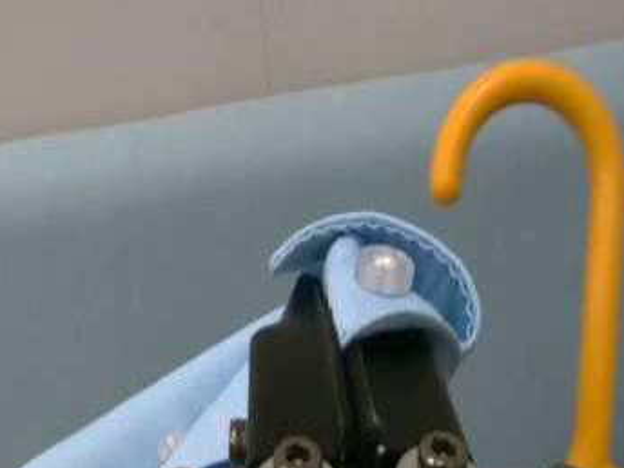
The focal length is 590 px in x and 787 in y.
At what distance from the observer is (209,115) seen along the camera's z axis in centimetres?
56.2

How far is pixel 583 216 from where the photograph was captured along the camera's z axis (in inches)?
21.26

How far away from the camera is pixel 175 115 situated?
22.56 inches

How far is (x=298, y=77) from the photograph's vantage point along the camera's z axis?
0.611 metres

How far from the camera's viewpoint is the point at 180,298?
522 mm

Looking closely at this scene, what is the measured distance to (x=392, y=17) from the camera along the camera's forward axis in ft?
1.981

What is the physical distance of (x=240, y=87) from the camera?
60.7 centimetres

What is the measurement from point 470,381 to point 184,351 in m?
0.271

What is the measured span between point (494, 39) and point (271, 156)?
25.8 centimetres

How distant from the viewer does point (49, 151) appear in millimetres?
543

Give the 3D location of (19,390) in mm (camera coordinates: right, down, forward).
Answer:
(-276, 110, 525)

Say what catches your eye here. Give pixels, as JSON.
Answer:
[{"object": "small clear button", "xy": [381, 265]}]

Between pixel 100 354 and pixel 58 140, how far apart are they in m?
0.161

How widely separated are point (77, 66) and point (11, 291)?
183mm

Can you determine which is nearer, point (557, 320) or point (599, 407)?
point (599, 407)

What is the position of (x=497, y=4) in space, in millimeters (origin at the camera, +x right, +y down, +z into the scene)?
(180, -167, 612)

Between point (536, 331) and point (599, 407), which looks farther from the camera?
point (536, 331)
